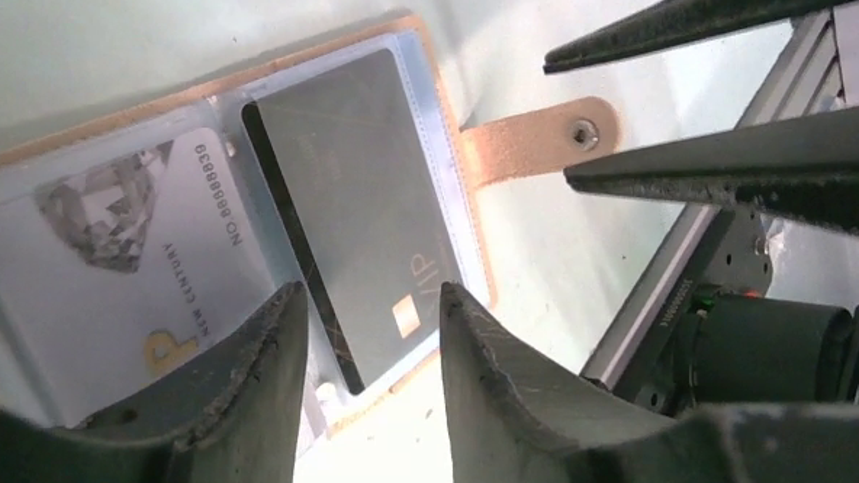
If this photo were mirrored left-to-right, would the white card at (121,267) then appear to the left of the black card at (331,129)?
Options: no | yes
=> no
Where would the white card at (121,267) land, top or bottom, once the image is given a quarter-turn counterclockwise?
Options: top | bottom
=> bottom
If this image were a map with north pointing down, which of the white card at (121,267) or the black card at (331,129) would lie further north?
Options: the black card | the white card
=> the white card
